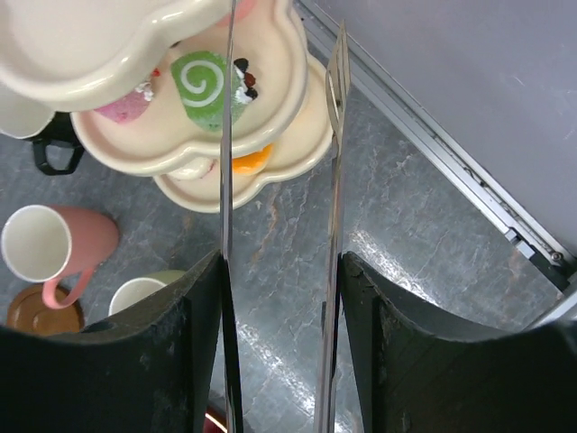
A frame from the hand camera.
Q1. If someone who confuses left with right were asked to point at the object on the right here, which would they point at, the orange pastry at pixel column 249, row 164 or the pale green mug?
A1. The pale green mug

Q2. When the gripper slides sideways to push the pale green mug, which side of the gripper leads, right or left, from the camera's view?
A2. Left

